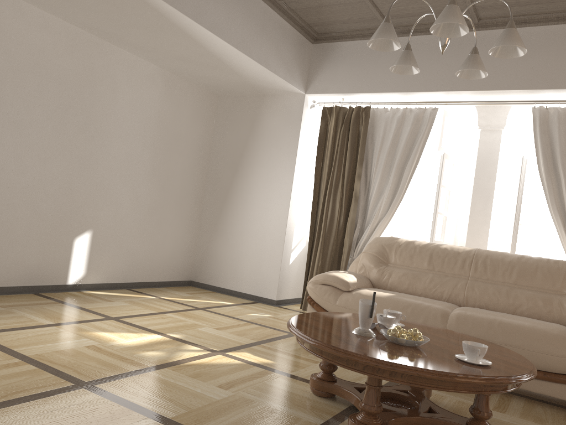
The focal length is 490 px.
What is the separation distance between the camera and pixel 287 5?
4583 millimetres

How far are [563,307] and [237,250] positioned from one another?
3.30 metres

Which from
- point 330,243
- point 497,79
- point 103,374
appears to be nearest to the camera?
point 103,374

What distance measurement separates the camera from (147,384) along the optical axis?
2368 mm

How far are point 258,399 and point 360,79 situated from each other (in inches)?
140

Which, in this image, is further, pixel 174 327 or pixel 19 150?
pixel 19 150

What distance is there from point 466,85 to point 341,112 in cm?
128

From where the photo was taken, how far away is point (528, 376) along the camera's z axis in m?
2.00

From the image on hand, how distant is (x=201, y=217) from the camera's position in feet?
19.3

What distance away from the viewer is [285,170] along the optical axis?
534 centimetres

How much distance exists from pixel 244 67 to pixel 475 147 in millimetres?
2574

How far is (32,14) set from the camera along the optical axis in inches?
153

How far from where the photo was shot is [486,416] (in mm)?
2162

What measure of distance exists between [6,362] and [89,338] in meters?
0.63

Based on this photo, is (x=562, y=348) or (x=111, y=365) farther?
(x=562, y=348)

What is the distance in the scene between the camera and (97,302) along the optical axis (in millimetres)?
4097

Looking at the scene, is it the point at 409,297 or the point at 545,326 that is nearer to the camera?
the point at 545,326

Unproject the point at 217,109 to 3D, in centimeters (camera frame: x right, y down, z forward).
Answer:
(-79, -123, 590)

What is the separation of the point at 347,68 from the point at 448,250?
223 cm

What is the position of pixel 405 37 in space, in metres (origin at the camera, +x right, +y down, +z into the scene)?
(1.20, -1.70, 4.79)

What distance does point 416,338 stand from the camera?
2.23 meters

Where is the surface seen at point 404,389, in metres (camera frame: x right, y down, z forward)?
(0.65, 0.94, 2.61)

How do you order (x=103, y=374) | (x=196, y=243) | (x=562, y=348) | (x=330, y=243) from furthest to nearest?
1. (x=196, y=243)
2. (x=330, y=243)
3. (x=562, y=348)
4. (x=103, y=374)
